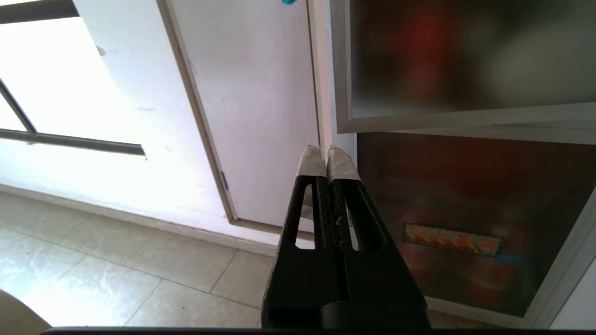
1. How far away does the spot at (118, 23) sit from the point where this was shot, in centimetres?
112.8cm
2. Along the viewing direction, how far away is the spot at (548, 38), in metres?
0.513m
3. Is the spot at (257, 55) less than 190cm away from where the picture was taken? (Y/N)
Y
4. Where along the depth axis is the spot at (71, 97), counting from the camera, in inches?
63.6in
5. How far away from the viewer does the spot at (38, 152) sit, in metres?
1.943m
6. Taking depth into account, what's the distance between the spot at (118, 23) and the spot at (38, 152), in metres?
1.378m
